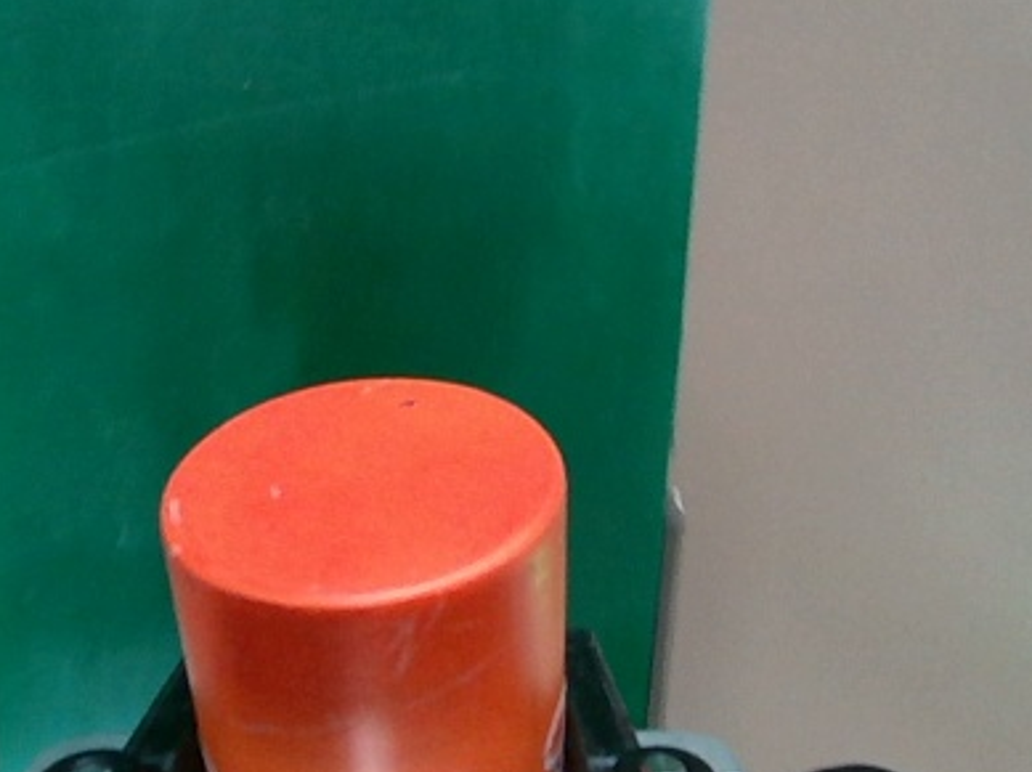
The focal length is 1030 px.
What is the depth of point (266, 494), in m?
0.110
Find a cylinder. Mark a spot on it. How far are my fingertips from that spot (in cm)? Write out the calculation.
Where the fingertips would meet: at (400, 681), depth: about 16.4 cm
Cylinder: at (364, 534), depth: about 10.3 cm
Ahead = object depth - fingertip depth = 10.3 - 16.4 = -6.1 cm
Right of the fingertips: about 0.0 cm
Down from the fingertips: about -3.8 cm
Straight-line distance = sqrt(ahead^2 + right^2 + down^2) = sqrt((-6.1)^2 + 0.0^2 + (-3.8)^2) = 7.2 cm
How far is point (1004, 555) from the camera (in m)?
0.368
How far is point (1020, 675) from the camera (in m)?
0.386
